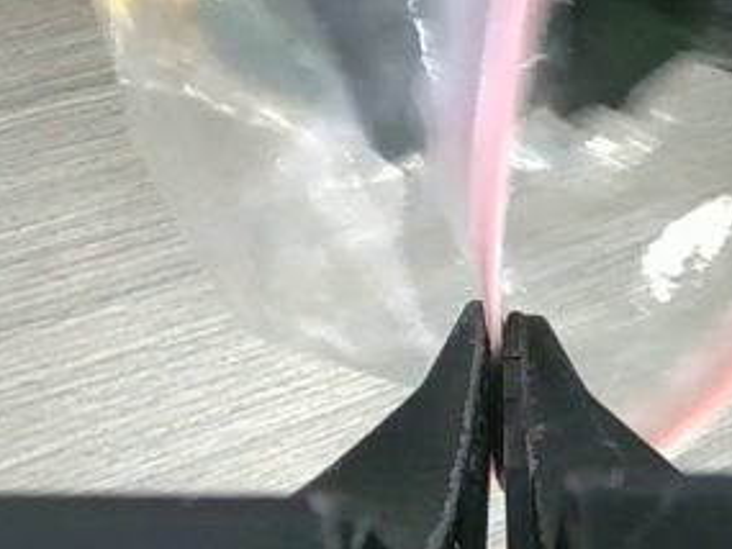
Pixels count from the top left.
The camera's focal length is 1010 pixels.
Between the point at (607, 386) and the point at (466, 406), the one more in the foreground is the point at (466, 406).
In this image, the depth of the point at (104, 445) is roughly 34 cm.
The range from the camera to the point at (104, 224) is 33 cm.
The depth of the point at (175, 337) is 34 cm.
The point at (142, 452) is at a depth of 34 cm.
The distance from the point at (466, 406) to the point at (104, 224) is 24 cm.
